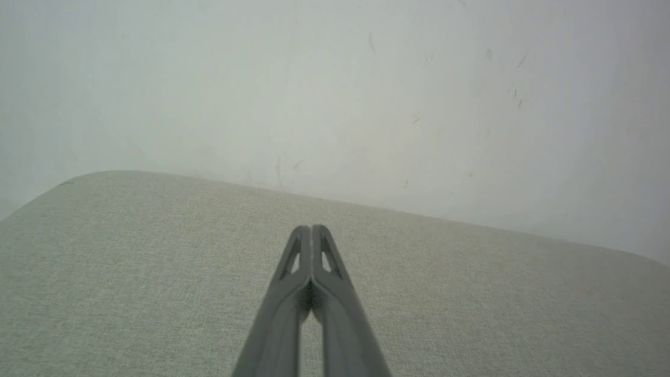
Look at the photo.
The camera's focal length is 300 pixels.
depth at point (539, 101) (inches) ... 21.6
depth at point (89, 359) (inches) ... 7.0
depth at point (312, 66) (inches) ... 19.5
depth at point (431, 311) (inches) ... 10.7
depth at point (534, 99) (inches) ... 21.5
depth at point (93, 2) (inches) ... 16.6
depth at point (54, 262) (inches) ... 9.4
